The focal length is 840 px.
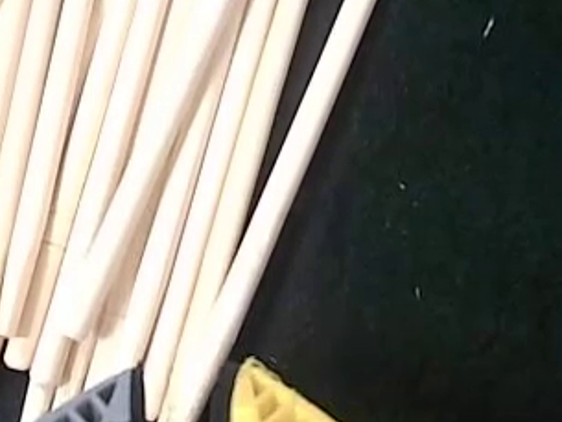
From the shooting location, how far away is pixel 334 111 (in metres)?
0.16

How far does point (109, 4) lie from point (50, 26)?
0.01 metres

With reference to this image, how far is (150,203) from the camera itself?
0.15 m

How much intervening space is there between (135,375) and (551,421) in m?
0.07

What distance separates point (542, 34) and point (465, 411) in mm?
68

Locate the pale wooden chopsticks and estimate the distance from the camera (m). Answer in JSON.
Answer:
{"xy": [129, 115], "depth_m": 0.154}

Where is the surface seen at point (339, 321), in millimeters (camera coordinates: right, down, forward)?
(10, 19, 147)

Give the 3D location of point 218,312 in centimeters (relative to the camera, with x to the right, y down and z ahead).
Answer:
(-1.1, 1.7, 14.3)

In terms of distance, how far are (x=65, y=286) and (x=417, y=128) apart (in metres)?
0.07

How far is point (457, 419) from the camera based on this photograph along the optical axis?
0.14 metres

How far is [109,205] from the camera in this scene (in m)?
0.15

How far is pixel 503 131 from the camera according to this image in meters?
0.15

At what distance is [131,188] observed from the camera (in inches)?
5.77

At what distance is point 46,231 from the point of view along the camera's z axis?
0.15 meters

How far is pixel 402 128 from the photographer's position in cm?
15.5
